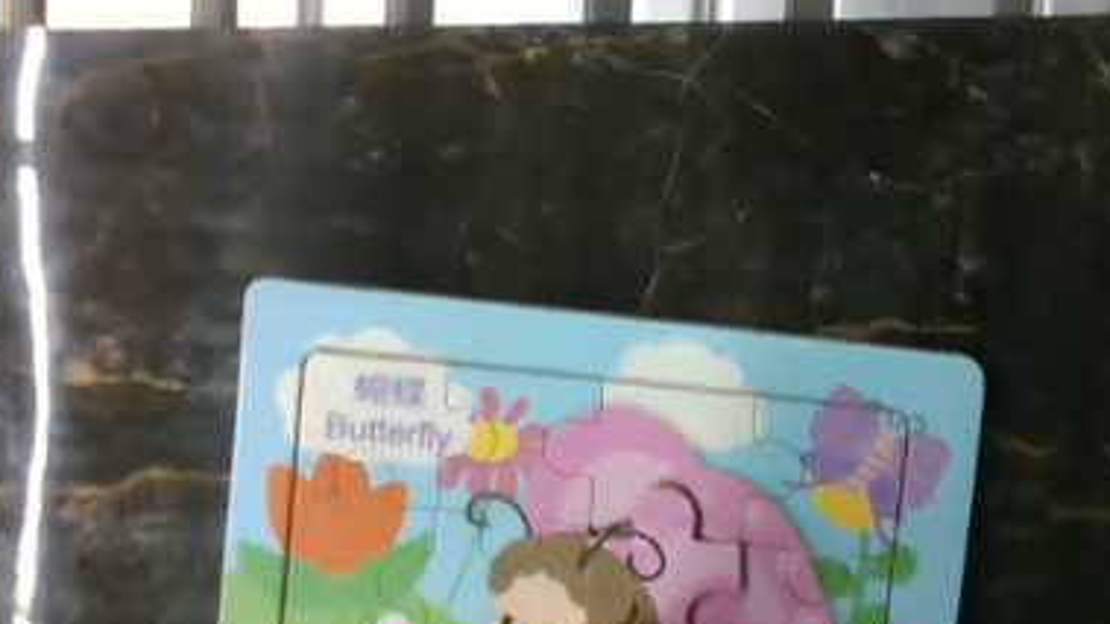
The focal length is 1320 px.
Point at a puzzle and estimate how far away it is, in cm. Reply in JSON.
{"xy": [531, 476], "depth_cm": 26.4}
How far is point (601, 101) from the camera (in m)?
0.262
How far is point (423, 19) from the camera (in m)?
0.263
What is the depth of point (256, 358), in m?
0.267
